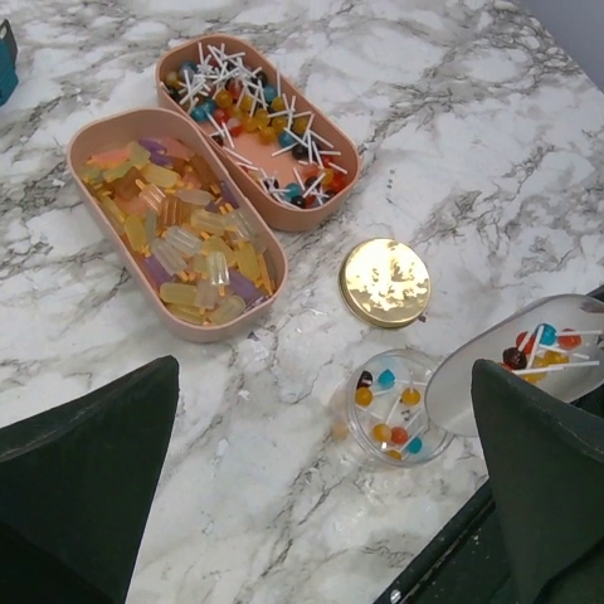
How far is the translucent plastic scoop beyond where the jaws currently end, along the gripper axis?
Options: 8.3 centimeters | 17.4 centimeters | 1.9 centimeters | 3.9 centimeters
8.3 centimeters

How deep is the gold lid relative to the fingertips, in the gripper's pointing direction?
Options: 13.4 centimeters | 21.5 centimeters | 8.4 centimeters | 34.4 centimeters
21.5 centimeters

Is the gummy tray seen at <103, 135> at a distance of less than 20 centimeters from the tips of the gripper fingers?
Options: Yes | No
No

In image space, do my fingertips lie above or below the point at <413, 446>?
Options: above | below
above

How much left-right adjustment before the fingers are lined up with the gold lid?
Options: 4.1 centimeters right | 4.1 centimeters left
4.1 centimeters right

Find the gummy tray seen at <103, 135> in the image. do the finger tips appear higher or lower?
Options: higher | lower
lower

